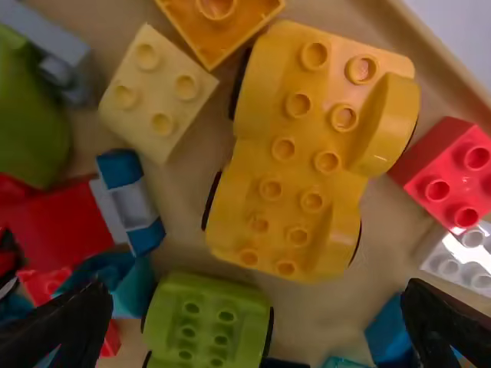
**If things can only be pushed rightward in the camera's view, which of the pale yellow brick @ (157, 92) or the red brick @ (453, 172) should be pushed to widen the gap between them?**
the red brick

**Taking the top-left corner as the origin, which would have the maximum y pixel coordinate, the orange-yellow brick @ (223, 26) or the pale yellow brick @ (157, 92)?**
the pale yellow brick

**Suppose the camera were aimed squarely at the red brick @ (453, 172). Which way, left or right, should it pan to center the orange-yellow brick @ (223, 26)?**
left

